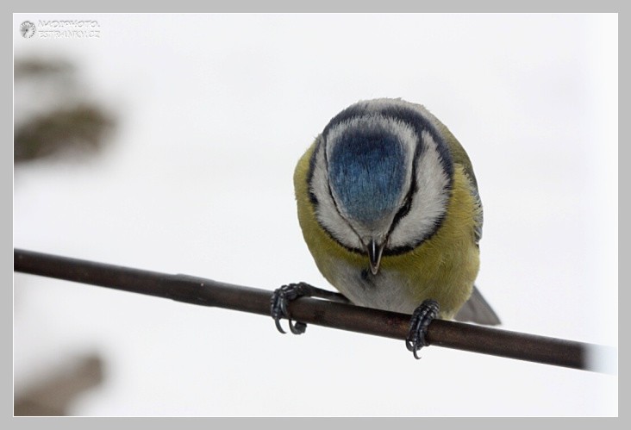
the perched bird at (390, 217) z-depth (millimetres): 291
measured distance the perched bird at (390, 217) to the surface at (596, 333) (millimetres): 61
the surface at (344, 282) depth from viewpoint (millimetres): 330
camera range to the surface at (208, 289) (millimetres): 300
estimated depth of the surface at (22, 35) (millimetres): 327
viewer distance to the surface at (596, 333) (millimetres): 313
